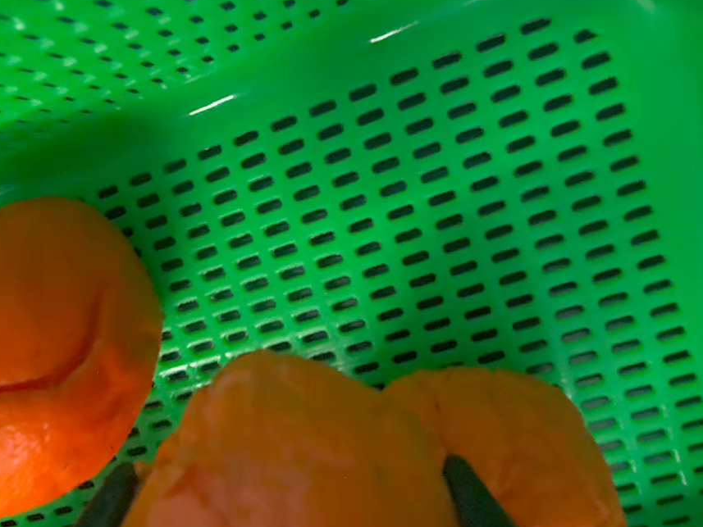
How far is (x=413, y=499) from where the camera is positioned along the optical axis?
8.3cm

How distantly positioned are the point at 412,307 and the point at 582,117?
0.211 ft

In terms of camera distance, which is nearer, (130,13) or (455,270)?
(130,13)

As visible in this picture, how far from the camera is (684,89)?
0.468 feet

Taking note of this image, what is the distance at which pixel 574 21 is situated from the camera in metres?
0.139

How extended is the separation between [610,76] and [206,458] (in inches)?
5.06

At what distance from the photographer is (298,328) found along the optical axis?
6.55 inches

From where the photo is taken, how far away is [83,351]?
0.118m

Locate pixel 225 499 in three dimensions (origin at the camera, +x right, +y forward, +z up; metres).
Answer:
(-0.017, 0.075, -0.029)

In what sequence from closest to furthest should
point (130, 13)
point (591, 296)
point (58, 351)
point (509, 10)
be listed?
1. point (130, 13)
2. point (58, 351)
3. point (509, 10)
4. point (591, 296)

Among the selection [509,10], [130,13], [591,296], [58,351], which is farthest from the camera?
[591,296]

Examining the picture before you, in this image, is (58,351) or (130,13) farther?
(58,351)

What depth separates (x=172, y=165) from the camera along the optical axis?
0.500 ft

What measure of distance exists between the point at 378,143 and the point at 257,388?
8.3 centimetres

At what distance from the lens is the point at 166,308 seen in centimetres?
16.6

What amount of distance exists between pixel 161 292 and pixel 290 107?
66 mm

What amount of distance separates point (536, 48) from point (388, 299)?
0.073m

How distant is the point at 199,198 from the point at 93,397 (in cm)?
5.8

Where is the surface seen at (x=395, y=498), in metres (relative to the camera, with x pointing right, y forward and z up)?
(0.005, 0.081, -0.029)

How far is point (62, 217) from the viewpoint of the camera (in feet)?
0.415

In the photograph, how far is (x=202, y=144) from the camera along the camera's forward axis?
0.150 m

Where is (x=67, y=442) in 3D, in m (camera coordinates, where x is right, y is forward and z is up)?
(-0.063, 0.120, -0.037)

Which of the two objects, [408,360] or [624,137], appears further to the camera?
[408,360]
